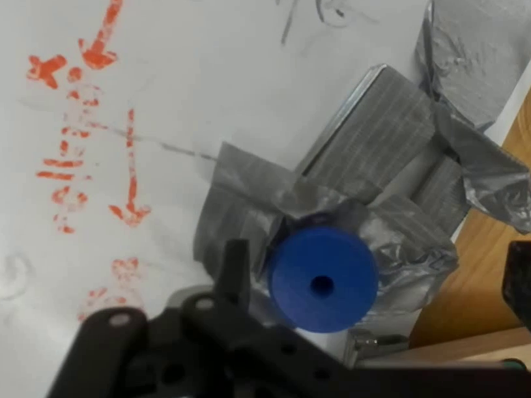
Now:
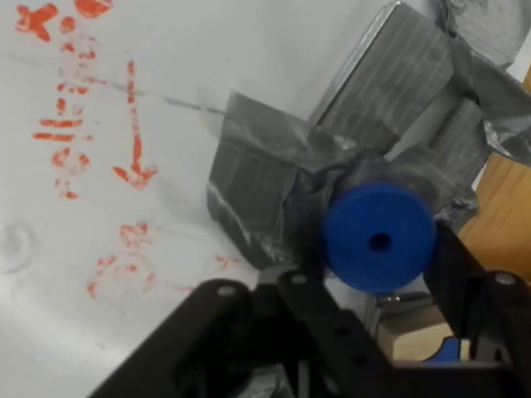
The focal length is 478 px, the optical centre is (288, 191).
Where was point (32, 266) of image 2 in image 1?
[27, 294]
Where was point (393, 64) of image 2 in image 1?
[379, 123]
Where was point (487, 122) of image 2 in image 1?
[466, 179]
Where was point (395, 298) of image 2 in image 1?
[373, 340]
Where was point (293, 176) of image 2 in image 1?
[279, 222]
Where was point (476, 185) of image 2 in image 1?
[455, 238]
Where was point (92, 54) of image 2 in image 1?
[96, 101]
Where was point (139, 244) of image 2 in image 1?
[129, 278]
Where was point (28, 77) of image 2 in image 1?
[36, 120]
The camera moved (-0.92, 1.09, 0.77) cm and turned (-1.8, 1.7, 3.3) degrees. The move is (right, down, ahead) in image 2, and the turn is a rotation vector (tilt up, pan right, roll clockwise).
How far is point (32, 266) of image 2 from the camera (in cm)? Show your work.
In image 1: (27, 294)
Lens distortion: small
Without the rotation = (27, 294) rotated by (1.8, -1.7, -3.3) degrees = (16, 295)
Parallax in y = 295 - 266 = 29 px
Pixels from centre = 295 - 191 = 104 px
Depth = (focal length · move down - pixels from centre · move ahead) / parallax = (478 · 1.09 - 104 · 0.77) / 29 = (521.02 - 80.08) / 29 = 440.94 / 29 = 15.2 cm
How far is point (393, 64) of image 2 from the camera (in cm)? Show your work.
In image 1: (379, 123)
Lens distortion: small
Without the rotation = (379, 123) rotated by (1.8, -1.7, -3.3) degrees = (360, 103)
Parallax in y = 103 - 64 = 39 px
Pixels from centre = 103 - 191 = -88 px
Depth = (focal length · move down - pixels from centre · move ahead) / parallax = (478 · 1.09 - (-88) · 0.77) / 39 = (521.02 - (-67.76)) / 39 = 588.78 / 39 = 15.1 cm
